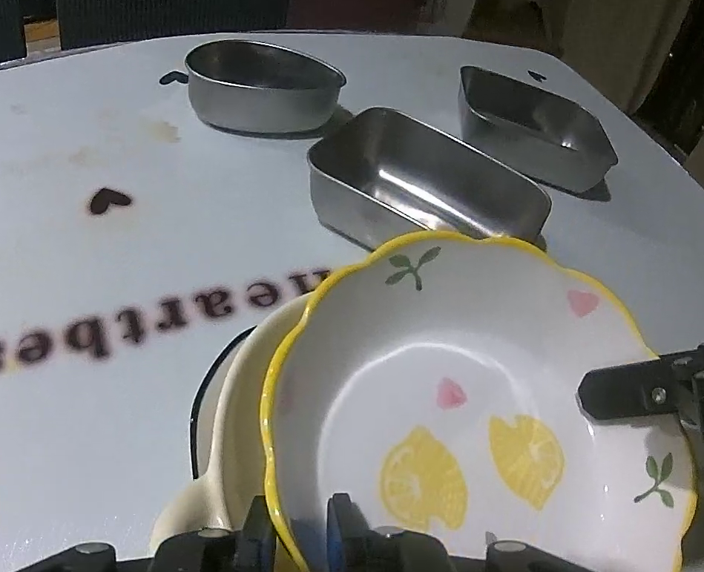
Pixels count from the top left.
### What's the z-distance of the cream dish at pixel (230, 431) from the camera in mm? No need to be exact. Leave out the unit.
151

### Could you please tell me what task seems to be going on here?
The robot or hand-held gripper seems to be stacking or unstacking dishes on a table.

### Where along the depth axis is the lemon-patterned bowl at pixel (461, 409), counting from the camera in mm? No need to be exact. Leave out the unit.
188

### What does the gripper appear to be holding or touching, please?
A scalloped, yellow-rimmed bowl with lemons on it

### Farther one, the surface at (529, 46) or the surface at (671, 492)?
surface at (529, 46)

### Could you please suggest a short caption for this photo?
Dishes and metal tins on a table

